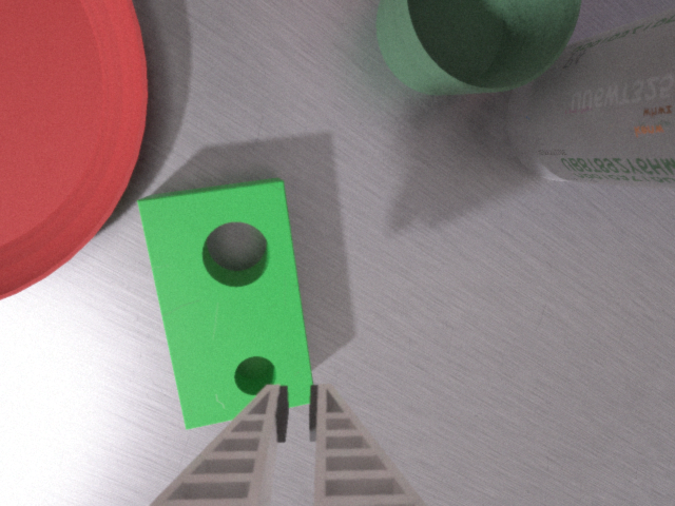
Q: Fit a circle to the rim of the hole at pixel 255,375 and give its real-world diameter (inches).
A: approximately 0.6 in
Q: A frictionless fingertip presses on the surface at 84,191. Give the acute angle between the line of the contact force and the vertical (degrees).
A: approximately 34°
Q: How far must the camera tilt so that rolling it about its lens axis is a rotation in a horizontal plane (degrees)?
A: approximately 16°
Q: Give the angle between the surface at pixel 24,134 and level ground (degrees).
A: approximately 0°
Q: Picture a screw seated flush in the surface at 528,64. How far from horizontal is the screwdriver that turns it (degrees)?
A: approximately 5°
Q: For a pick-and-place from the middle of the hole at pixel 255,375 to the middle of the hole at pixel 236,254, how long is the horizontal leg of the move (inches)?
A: approximately 1.8 in
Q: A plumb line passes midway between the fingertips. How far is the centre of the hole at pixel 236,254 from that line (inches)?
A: approximately 1.6 in
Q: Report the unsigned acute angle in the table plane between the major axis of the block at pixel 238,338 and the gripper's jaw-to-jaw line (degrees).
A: approximately 84°
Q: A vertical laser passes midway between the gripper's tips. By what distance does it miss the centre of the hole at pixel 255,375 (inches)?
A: approximately 0.6 in
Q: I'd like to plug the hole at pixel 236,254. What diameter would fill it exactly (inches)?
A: approximately 0.9 in
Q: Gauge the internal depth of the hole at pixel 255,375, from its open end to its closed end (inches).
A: approximately 0.5 in
